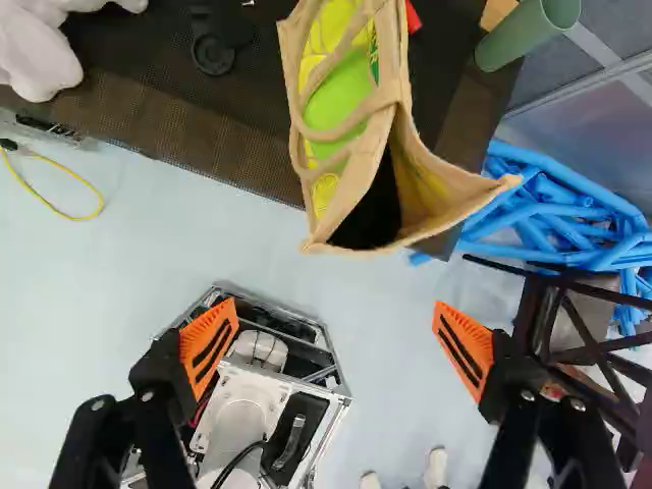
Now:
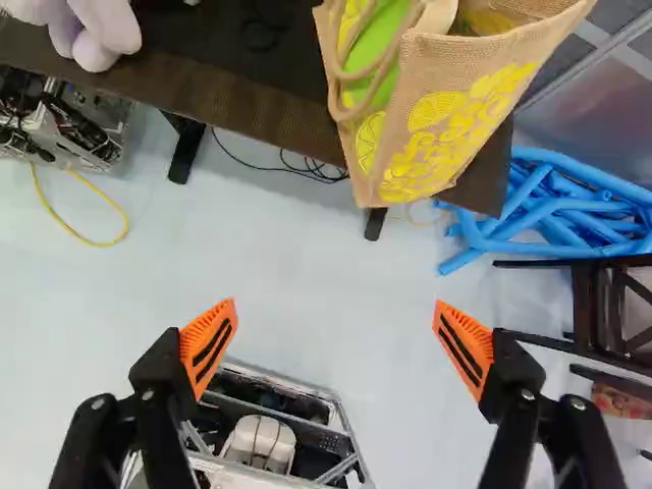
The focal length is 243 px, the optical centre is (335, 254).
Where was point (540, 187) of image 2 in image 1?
[525, 188]
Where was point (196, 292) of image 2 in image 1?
[177, 269]
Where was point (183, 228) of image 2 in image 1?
[160, 206]
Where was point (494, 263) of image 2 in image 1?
[464, 256]
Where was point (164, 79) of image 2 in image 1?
[113, 110]
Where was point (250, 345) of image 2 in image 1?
hidden
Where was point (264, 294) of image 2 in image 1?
[242, 274]
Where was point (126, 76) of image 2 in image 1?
[72, 107]
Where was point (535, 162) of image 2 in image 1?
[524, 162]
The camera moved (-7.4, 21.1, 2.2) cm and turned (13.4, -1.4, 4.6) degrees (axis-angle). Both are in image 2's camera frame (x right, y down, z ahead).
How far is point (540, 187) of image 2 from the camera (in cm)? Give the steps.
In image 1: (525, 188)
Lens distortion: small
Without the rotation = (525, 188) rotated by (-13.4, 1.4, -4.6) degrees = (523, 231)
Disparity in y = 231 - 187 = 44 px
Pixels from centre = 231 - 254 = -23 px
Depth = (focal length * move down - pixels from centre * move ahead) / disparity = (243 * 21.1 - (-23) * 2.2) / 44 = (5127.3 - (-50.6)) / 44 = 5177.9 / 44 = 117.7 cm
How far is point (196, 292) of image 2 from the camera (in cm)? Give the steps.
In image 1: (177, 269)
Lens distortion: small
Without the rotation = (177, 269) rotated by (-13.4, 1.4, -4.6) degrees = (182, 340)
Disparity in y = 340 - 292 = 48 px
Pixels from centre = 340 - 254 = 86 px
Depth = (focal length * move down - pixels from centre * move ahead) / disparity = (243 * 21.1 - 86 * 2.2) / 48 = (5127.3 - 189.2) / 48 = 4938.1 / 48 = 102.9 cm
